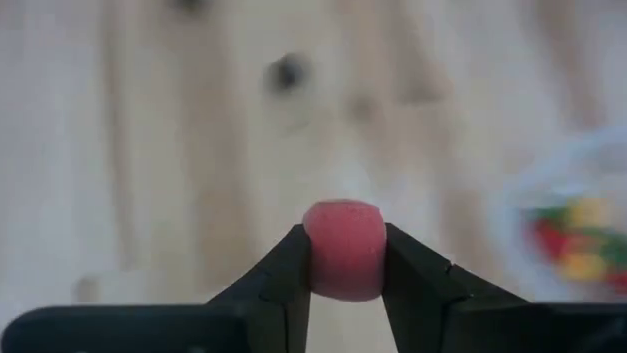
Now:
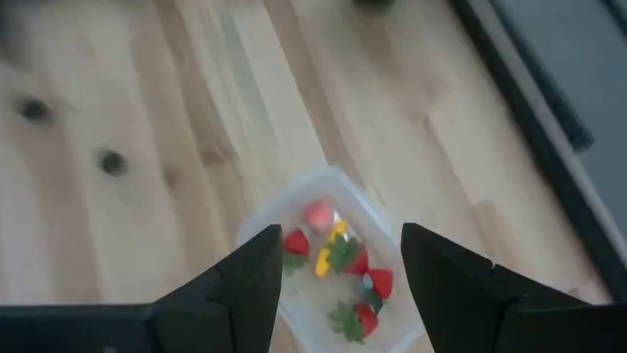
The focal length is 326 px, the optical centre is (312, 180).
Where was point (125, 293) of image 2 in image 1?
hidden
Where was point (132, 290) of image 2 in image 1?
hidden
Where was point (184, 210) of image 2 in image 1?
[379, 153]
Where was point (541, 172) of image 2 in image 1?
out of view
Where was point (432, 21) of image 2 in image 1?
out of view
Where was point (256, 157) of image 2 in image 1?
[480, 97]
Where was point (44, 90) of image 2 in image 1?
out of view
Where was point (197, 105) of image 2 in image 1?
[402, 16]
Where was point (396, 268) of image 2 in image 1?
out of view
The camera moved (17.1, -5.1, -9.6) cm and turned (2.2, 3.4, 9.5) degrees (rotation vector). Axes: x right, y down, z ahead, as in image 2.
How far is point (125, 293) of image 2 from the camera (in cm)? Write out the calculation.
Same point in image 1: hidden, so can't triangulate
Estimated depth ≈ 32.6 cm
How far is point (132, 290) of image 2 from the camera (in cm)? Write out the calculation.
Same point in image 1: hidden, so can't triangulate
Estimated depth ≈ 32.7 cm
